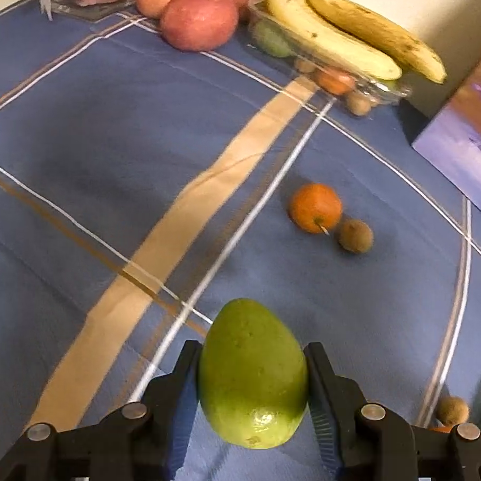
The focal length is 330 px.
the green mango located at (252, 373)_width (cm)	3.3
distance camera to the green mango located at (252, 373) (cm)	8.9
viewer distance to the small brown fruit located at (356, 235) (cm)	22.3
